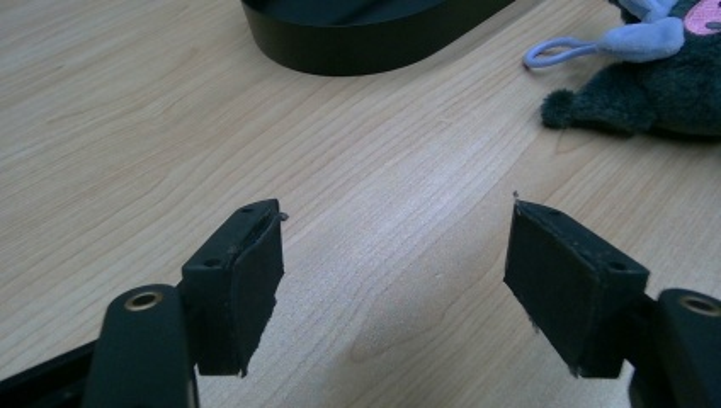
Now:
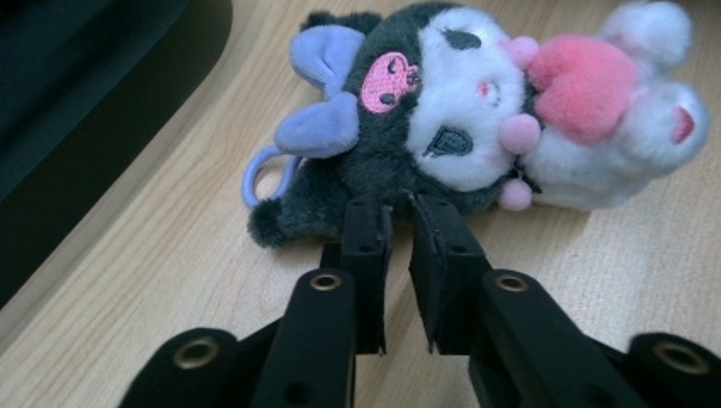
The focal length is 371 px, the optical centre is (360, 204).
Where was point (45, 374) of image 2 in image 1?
[503, 61]
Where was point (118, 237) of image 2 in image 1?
[533, 16]
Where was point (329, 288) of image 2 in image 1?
on the gripper
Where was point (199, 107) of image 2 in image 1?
out of view
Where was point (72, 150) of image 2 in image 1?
out of view
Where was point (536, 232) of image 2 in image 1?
out of view
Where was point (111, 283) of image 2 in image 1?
[535, 33]
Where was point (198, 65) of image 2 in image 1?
out of view
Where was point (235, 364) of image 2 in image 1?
on the gripper
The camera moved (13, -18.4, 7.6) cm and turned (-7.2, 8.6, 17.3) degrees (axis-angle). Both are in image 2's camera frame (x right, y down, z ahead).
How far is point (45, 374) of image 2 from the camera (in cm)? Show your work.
In image 1: (503, 61)
Lens distortion: small
Corrected for the turn = (503, 61) rotated by (7.2, -8.6, -17.3) degrees = (393, -18)
Disparity in y = -18 - 374 = -392 px
Pixels from centre = -18 - 204 = -222 px
Depth = (focal length * move down - pixels from centre * move ahead) / disparity = (371 * (-18.4) - (-222) * 7.6) / (-392) = (-6826.4 - (-1687.2)) / (-392) = -5139.2 / (-392) = 13.1 cm
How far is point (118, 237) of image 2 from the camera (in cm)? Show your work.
In image 1: (533, 16)
Lens distortion: small
Corrected for the turn = (533, 16) rotated by (7.2, -8.6, -17.3) degrees = (410, -73)
Disparity in y = -73 - 237 = -310 px
Pixels from centre = -73 - 204 = -277 px
Depth = (focal length * move down - pixels from centre * move ahead) / disparity = (371 * (-18.4) - (-277) * 7.6) / (-310) = (-6826.4 - (-2105.2)) / (-310) = -4721.2 / (-310) = 15.2 cm
